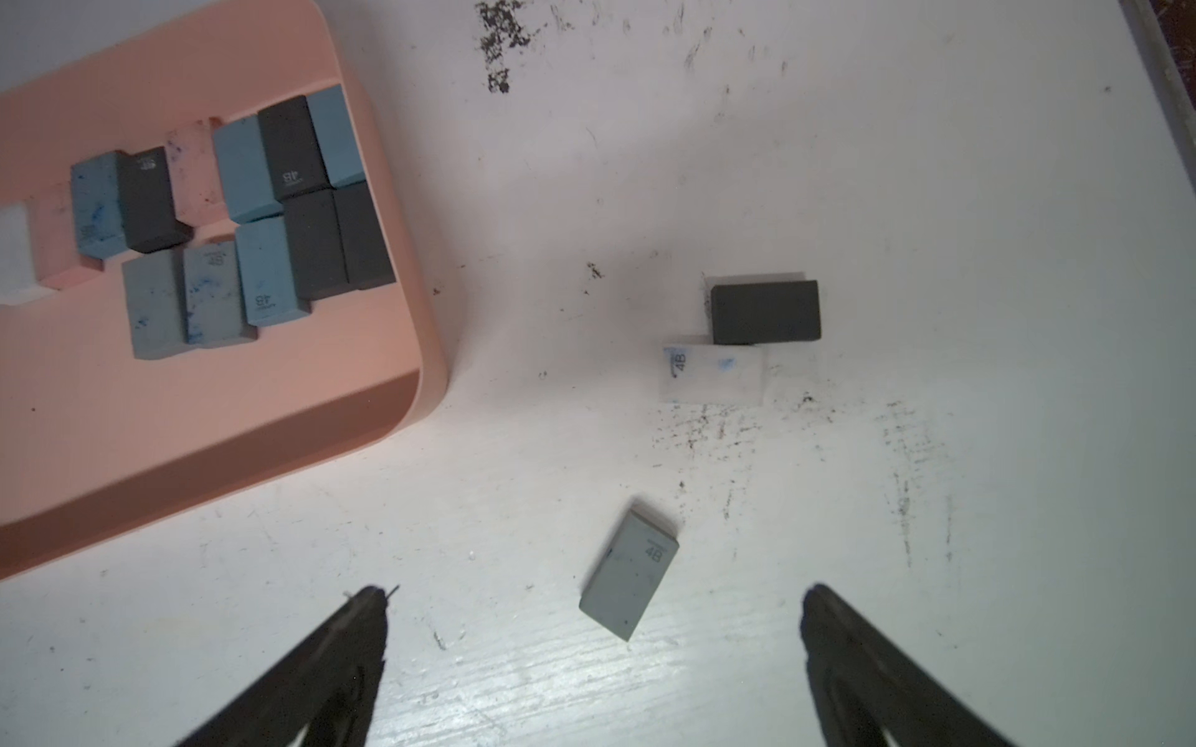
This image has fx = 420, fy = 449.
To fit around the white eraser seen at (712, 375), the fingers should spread 1 inch.
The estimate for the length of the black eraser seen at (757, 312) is 2 inches.
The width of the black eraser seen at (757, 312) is 1 inch.
